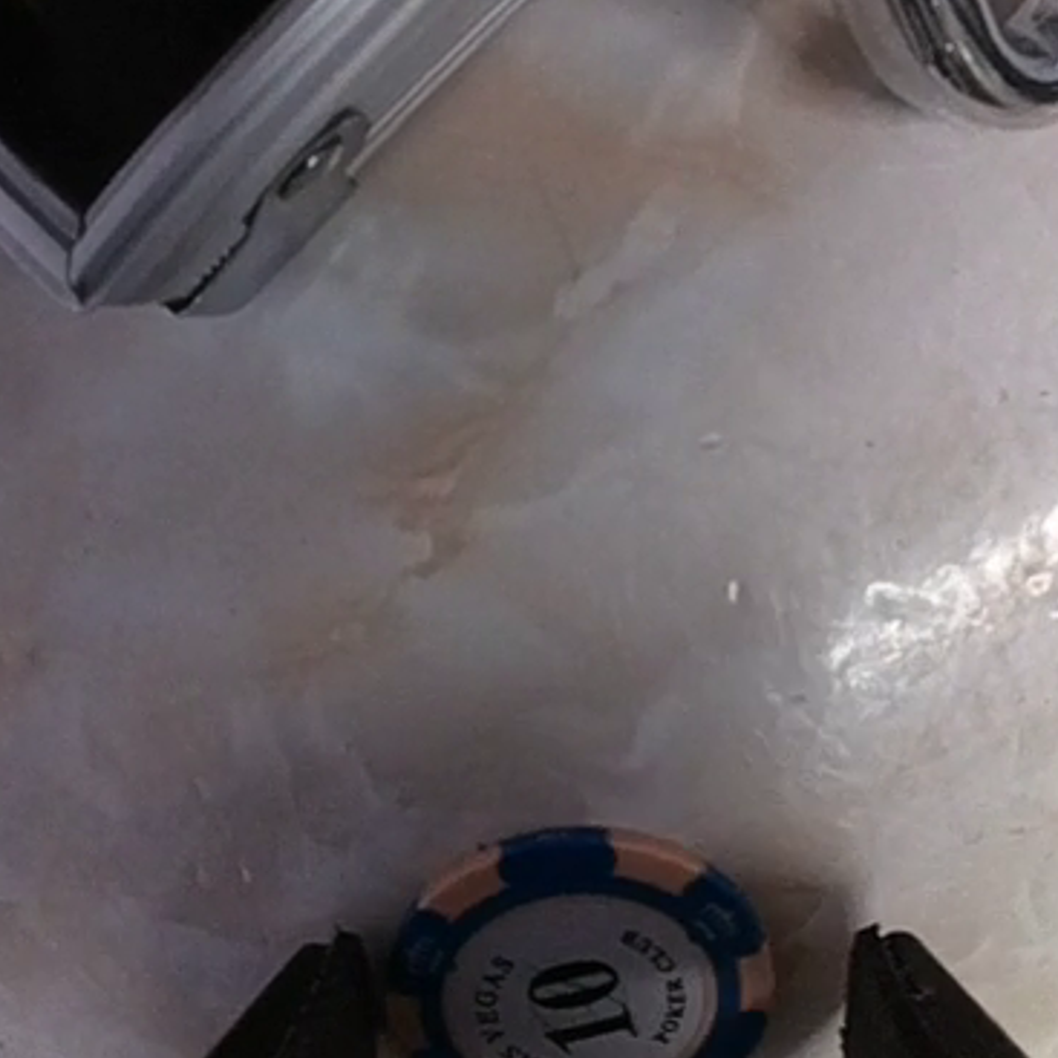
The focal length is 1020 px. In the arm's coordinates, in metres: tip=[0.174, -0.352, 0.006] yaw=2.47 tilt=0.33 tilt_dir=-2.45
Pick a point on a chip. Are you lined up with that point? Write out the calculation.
Chip: pixel (580, 984)
Going straight down, the gripper lands at: (606, 987)
Offset right in the image: about -0.003 m
Offset up in the image: about 0.003 m
Image right, in the arm's axes = (cos(yaw), sin(yaw)) = (cos(2.47), sin(2.47)) = (-0.783, 0.622)
Image up, in the arm's axes = (-sin(yaw), cos(yaw)) = (-0.622, -0.783)
Move = offset right * image right + offset up * image up = -0.003 * (-0.783, 0.622) + 0.003 * (-0.622, -0.783) = (0.000, -0.004) m
Target = tip + move = (0.174, -0.352) + (0.000, -0.004) = (0.174, -0.356) m
Length of the move = sqrt(0.000^2 + (-0.004)^2) = 0.004 m
Lined up (within 0.02 m)? 0.004 < 0.02, so yes
